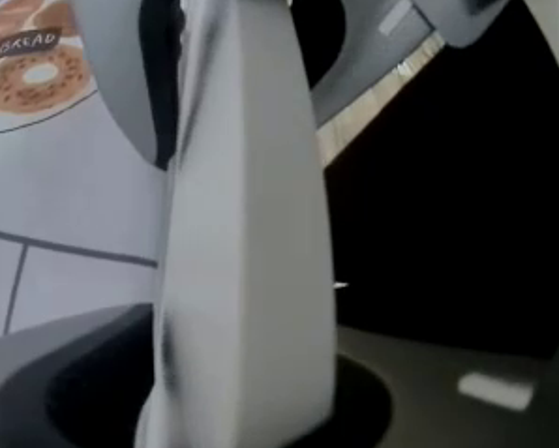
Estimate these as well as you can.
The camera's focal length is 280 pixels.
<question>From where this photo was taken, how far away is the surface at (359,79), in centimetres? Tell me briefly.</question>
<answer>From where the picture was taken, the surface at (359,79) is about 10.8 cm away.</answer>
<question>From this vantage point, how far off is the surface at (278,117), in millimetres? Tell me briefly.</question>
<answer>The range from the camera to the surface at (278,117) is 65 mm.</answer>
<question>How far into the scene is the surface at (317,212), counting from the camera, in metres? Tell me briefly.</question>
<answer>The distance from the camera to the surface at (317,212) is 0.060 m.</answer>
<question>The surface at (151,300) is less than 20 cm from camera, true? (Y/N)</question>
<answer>Y</answer>
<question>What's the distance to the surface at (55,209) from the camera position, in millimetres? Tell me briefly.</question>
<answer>The surface at (55,209) lies at roughly 101 mm from the camera.</answer>
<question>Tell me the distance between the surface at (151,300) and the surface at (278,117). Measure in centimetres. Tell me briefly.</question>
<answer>Straight-line distance, the surface at (151,300) to the surface at (278,117): 9.4 cm.</answer>
